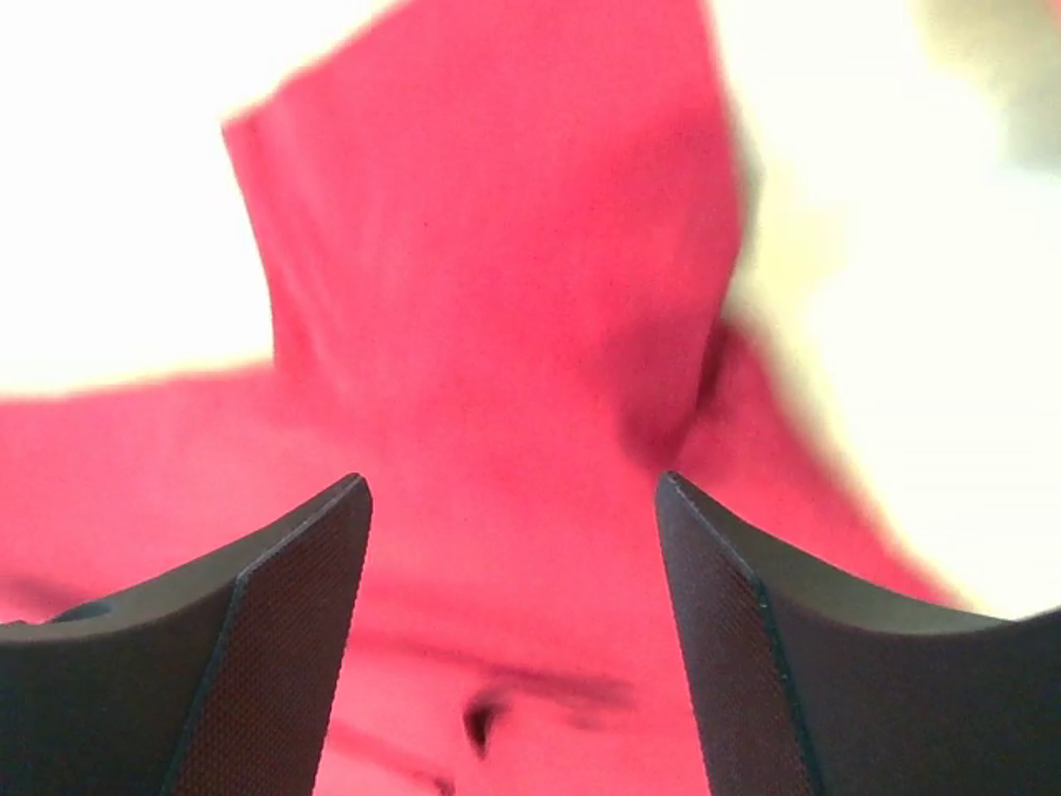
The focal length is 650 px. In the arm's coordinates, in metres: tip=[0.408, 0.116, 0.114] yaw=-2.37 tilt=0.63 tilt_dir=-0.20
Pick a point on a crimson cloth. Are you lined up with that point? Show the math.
Crimson cloth: at (491, 191)
Where the gripper would land, going straight down: (619, 368)
Offset right in the picture ≈ -0.048 m
Offset up in the picture ≈ 0.059 m
Picture right, in the arm's axes = (cos(yaw), sin(yaw)) = (cos(-2.37), sin(-2.37)) = (-0.717, -0.697)
Picture up, in the arm's axes = (-sin(yaw), cos(yaw)) = (0.697, -0.717)
Move = offset right × picture right + offset up × picture up = -0.048 × (-0.717, -0.697) + 0.059 × (0.697, -0.717) = (0.076, -0.009) m
Target = tip + move = (0.408, 0.116) + (0.076, -0.009) = (0.484, 0.107) m
Length of the move = √(0.076² + (-0.009)²) = 0.077 m
Lined up (within 0.02 m)? 0.077 ≥ 0.02, so no
